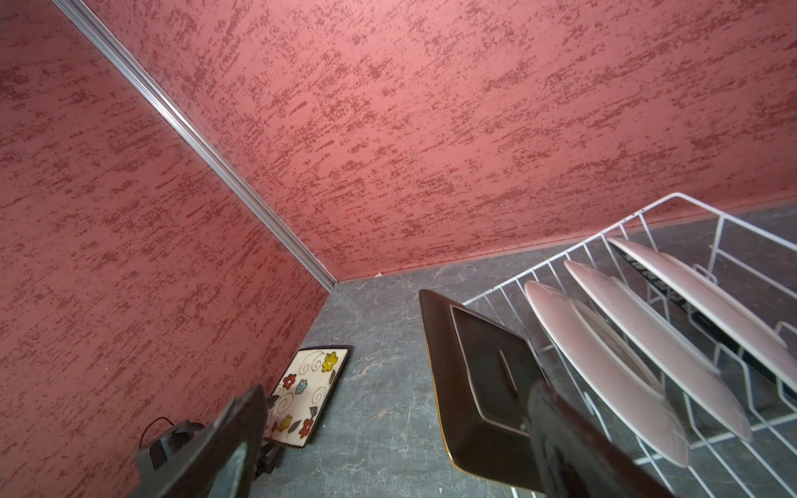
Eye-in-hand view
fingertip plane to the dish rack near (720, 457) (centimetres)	9.0
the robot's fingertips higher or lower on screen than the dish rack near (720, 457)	higher
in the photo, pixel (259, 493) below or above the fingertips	below
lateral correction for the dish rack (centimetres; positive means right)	+32.2
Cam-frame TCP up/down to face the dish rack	down
